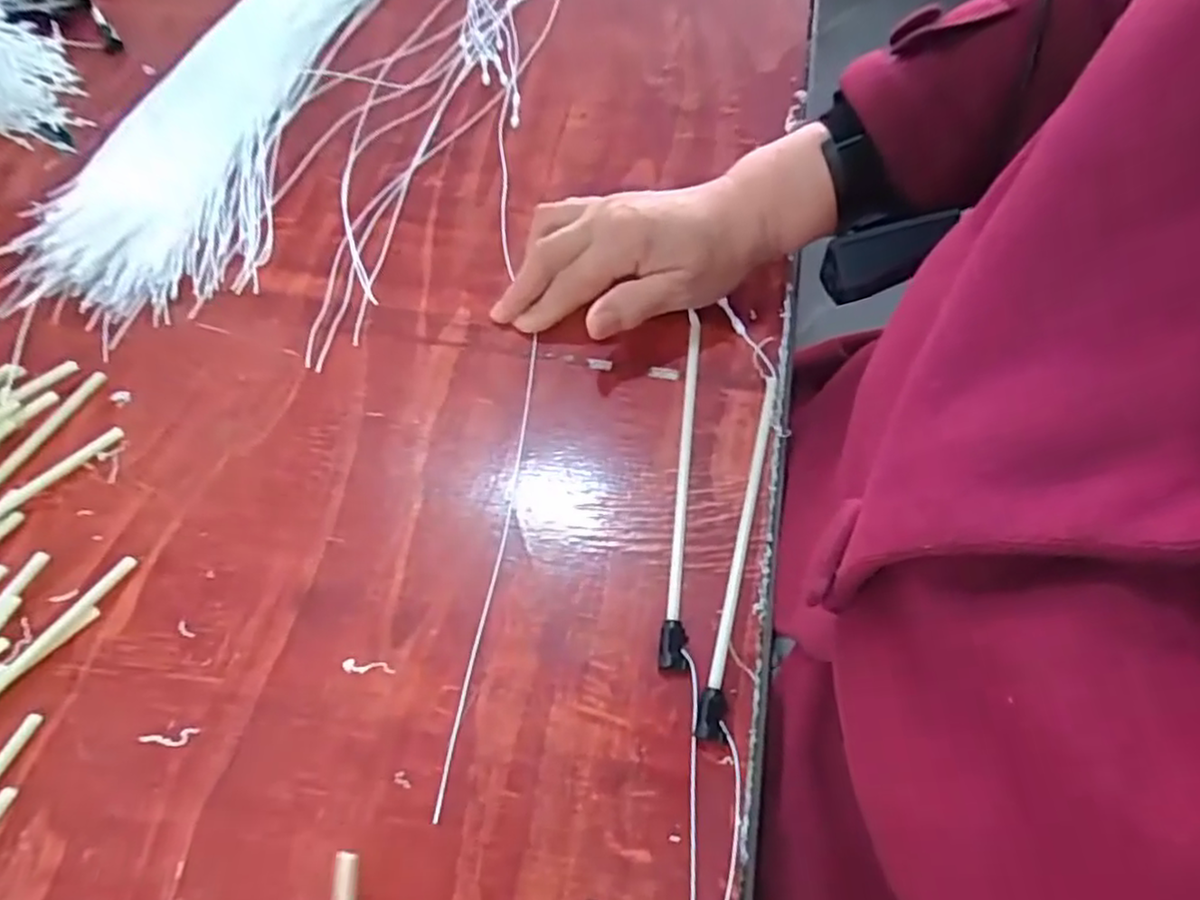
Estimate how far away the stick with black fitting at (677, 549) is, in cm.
36.8
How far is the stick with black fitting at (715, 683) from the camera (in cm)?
35.4
